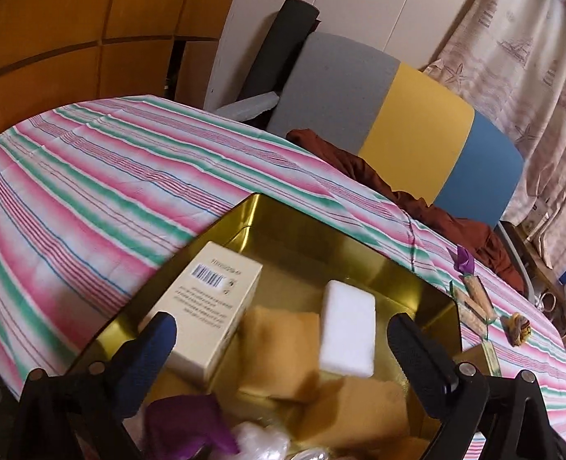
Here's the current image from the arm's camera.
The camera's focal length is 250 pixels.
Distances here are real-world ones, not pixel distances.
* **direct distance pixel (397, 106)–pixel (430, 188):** 35.6 cm.
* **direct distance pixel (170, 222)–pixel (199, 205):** 4.9 cm.
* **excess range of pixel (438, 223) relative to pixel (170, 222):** 21.0 cm.
